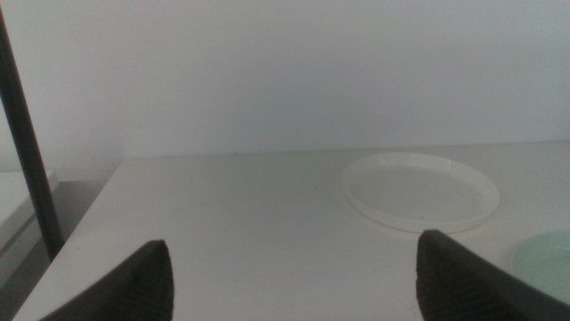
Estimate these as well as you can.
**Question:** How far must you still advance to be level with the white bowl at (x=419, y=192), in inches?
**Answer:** 15.1 inches

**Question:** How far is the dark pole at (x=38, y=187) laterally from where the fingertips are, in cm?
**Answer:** 26.0 centimeters to the left

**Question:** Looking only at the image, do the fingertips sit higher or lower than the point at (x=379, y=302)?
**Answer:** higher

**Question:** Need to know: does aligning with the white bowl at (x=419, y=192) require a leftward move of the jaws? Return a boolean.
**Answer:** false

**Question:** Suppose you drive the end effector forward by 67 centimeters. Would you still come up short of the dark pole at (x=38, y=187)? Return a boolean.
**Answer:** false

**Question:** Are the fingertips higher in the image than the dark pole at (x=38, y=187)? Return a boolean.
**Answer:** false

